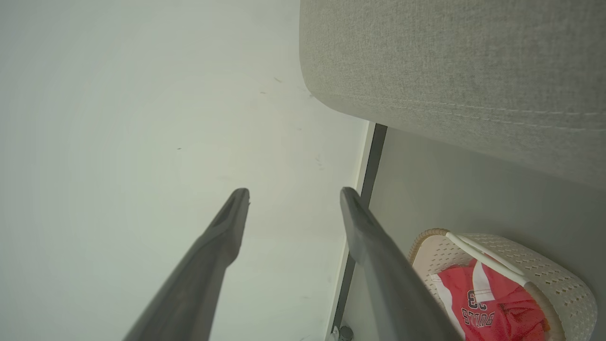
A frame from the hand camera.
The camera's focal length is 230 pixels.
[request] Estimate the distance from the camera to the point at (511, 206). (Unit: inches)
[reply] The camera is separated from the point at (511, 206) by 15.6 inches.
[request] What's the range from the camera to the point at (411, 202)? (Unit: inches)
[reply] The z-distance from the camera to the point at (411, 202) is 25.0 inches.
[request] Need the farther of the point at (306, 79) and the point at (308, 313) from the camera.
[reply] In this photo, of the point at (306, 79) and the point at (308, 313), the more distant one is the point at (308, 313).
[request] Estimate depth: the point at (216, 254). (Unit: inches)
[reply] In this image, the depth of the point at (216, 254) is roughly 3.2 inches.
[request] The point at (135, 65) and the point at (122, 173): which is further from the camera?
[reply] Between the point at (135, 65) and the point at (122, 173), the greater distance from the camera belongs to the point at (122, 173).
[request] In the actual world, the point at (411, 202) is how far from the point at (306, 79)? (Unit: inches)
[reply] In the real scene, the point at (411, 202) and the point at (306, 79) are separated by 17.3 inches, point to point.
